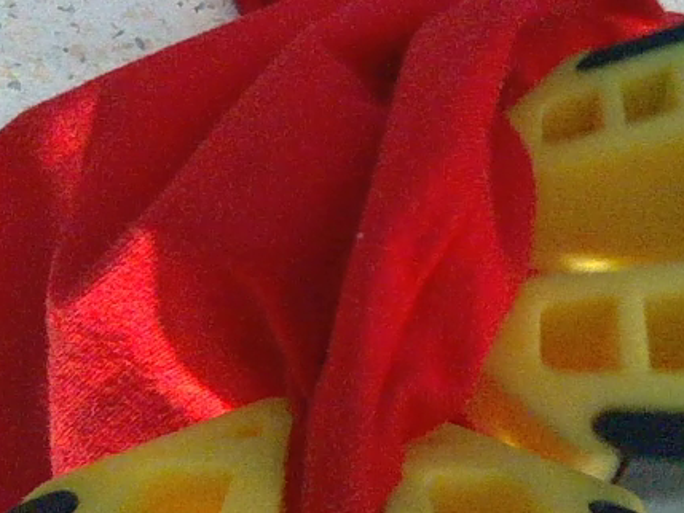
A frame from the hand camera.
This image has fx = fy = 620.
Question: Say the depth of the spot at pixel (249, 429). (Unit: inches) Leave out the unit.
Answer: 3.2

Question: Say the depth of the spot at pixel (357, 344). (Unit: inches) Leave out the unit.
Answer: 2.6

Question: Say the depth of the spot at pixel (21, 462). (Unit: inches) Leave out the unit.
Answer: 4.8

